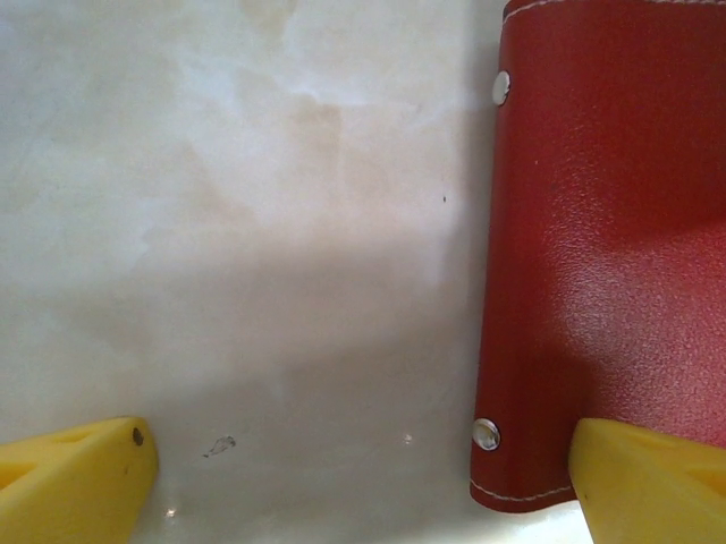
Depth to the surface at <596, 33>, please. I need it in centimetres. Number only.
8.3
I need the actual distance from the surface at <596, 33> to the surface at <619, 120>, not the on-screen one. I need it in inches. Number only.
0.7
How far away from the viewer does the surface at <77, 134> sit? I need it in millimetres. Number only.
88
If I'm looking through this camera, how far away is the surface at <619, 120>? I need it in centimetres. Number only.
8.6
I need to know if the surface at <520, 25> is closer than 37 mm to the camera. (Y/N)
N
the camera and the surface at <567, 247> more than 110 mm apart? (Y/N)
N
